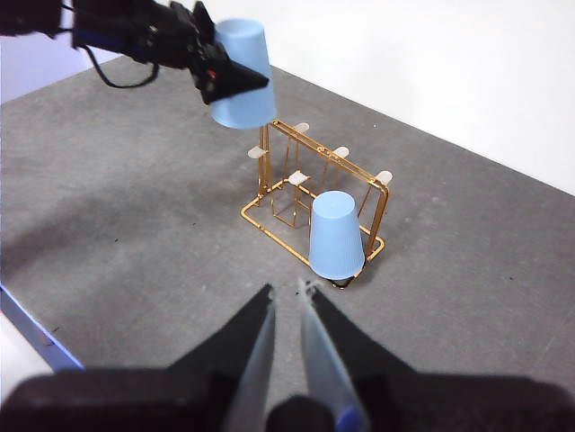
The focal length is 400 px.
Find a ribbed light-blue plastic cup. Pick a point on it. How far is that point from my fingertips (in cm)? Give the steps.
Where the fingertips would meet: at (294, 292), depth ≈ 13.4 cm
Ribbed light-blue plastic cup: at (336, 249), depth ≈ 54.2 cm
Ahead = object depth - fingertip depth = 54.2 - 13.4 = 40.8 cm
Right of the fingertips ≈ 5.6 cm
Down from the fingertips ≈ 2.1 cm
Distance = √(ahead² + right² + down²) = √(40.8² + 5.6² + 2.1²) = 41.2 cm
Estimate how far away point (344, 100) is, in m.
0.96
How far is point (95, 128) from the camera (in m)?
0.82
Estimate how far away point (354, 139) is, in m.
0.86
